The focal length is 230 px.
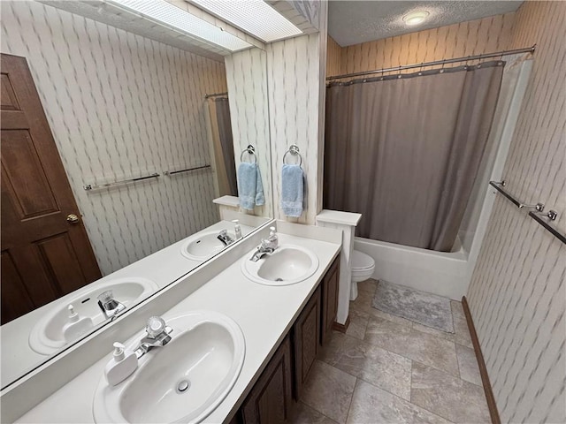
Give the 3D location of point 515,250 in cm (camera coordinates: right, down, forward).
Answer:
(132, 22, 131)

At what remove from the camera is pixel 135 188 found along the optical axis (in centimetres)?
88

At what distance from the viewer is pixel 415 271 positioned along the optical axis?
2230 mm

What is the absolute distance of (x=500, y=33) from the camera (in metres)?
2.09

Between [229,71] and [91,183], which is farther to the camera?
[229,71]

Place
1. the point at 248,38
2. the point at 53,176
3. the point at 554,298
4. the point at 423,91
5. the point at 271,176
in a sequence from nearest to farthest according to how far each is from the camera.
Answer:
the point at 53,176 < the point at 554,298 < the point at 248,38 < the point at 271,176 < the point at 423,91

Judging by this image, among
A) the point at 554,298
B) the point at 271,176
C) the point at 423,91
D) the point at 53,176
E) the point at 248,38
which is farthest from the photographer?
the point at 423,91

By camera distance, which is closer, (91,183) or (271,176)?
(91,183)

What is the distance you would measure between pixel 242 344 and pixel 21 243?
27.7 inches

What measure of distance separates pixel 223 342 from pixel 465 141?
220 cm

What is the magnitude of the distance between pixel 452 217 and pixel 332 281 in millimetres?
1350

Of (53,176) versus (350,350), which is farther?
(350,350)

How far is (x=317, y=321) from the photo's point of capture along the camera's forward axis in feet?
4.33

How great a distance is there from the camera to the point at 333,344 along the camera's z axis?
5.72 feet

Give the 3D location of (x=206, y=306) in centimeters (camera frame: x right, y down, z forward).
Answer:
(-34, 41, 101)

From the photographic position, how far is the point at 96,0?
740 mm

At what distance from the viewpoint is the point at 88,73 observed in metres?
0.71

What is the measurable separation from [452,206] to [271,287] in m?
1.81

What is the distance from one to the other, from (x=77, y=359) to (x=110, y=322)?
12 centimetres

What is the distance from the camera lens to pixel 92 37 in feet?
2.33

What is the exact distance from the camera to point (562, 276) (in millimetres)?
904

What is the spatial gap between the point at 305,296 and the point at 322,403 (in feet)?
2.68

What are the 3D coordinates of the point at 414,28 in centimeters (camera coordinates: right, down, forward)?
(129, -181, 227)
